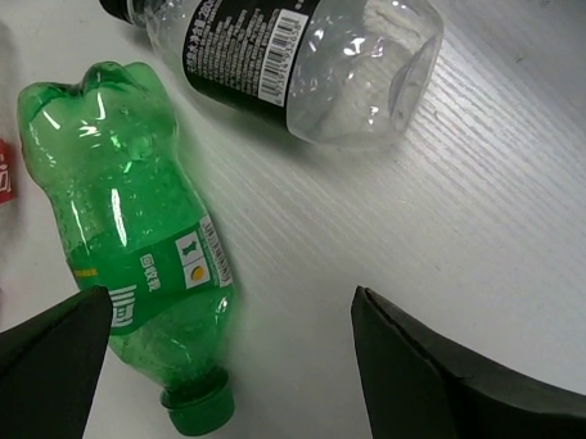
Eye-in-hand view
<question>how much distance between gripper fingers and the green bottle located at (99, 136)
[centimeters]</question>
<answer>Roughly 8.0 centimetres</answer>
<question>tool tip to the black-labelled bottle located at (293, 36), distance please
[centimeters]</question>
<answer>Roughly 8.5 centimetres</answer>
